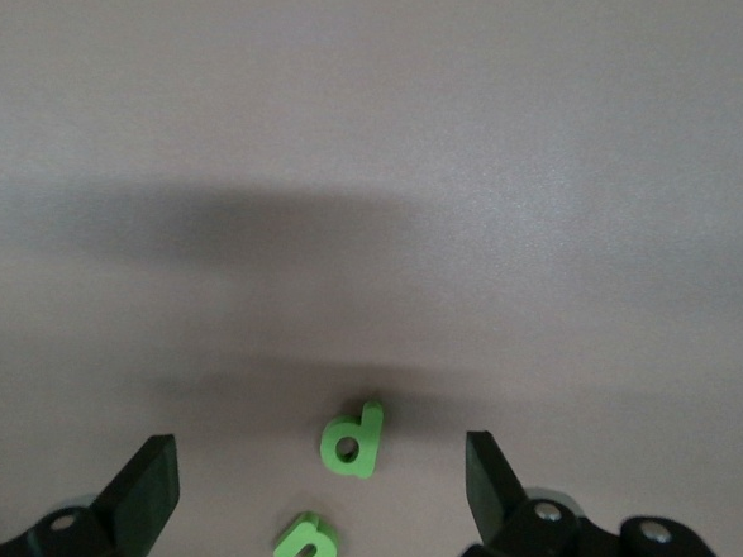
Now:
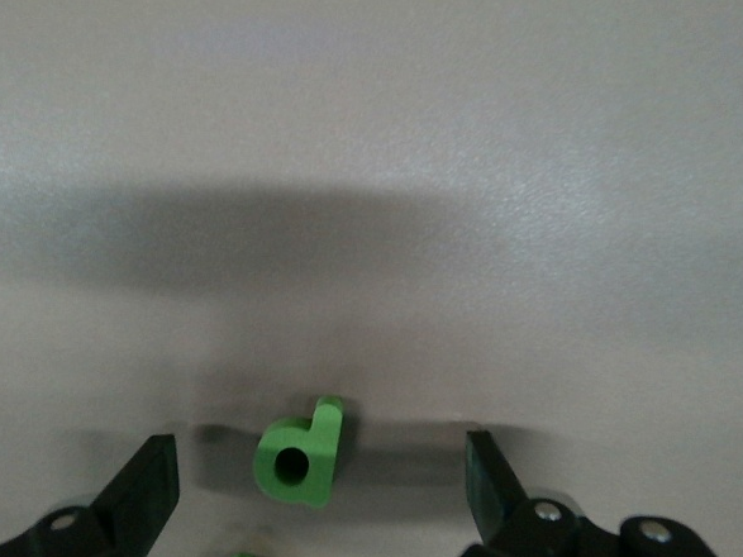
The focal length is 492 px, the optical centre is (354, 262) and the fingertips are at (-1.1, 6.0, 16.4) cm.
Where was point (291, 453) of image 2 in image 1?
[347, 440]
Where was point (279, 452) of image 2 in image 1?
[338, 440]
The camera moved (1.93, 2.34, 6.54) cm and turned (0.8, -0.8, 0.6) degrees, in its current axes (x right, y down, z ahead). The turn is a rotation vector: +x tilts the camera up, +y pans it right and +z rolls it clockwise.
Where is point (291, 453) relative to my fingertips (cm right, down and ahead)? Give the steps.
In image 1: (347, 440)
Lens distortion: small
Corrected for the turn = (347, 440) rotated by (-0.8, 0.8, -0.6) degrees = (356, 448)
Shift in x = 356 - 291 = 65 px
Pixels from centre = 356 - 354 = 2 px
Depth = (focal length * move right - pixels from centre * move ahead) / shift = (492 * 1.93 - 2 * 6.54) / 65 = (949.56 - 13.08) / 65 = 936.48 / 65 = 14.4 cm
Right of the camera = (x - centre x) * depth / focal length = (291 - 354) * 14.4 / 492 = -1.8 cm
Down from the camera = (y - centre y) * depth / focal length = (453 - 262) * 14.4 / 492 = 5.6 cm
From the fingertips = (right, down, depth) - fingertips = (-1.8, 5.6, 14.4) - (-1.1, 6.0, 16.4) = (-0.7, -0.4, -2.0) cm
Is that point where the fingertips would close? yes
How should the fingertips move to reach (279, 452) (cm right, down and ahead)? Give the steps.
In image 1: (338, 440)
Lens distortion: small
Corrected for the turn = (338, 440) rotated by (-0.8, 0.8, -0.6) degrees = (347, 448)
Shift in x = 347 - 279 = 68 px
Pixels from centre = 347 - 354 = -7 px
Depth = (focal length * move right - pixels from centre * move ahead) / shift = (492 * 1.93 - (-7) * 6.54) / 68 = (949.56 - (-45.78)) / 68 = 995.34 / 68 = 14.6 cm
Right of the camera = (x - centre x) * depth / focal length = (279 - 354) * 14.6 / 492 = -2.2 cm
Down from the camera = (y - centre y) * depth / focal length = (452 - 262) * 14.6 / 492 = 5.6 cm
From the fingertips = (right, down, depth) - fingertips = (-2.2, 5.6, 14.6) - (-1.1, 6.0, 16.4) = (-1.1, -0.4, -1.8) cm
Is that point where the fingertips would close? yes
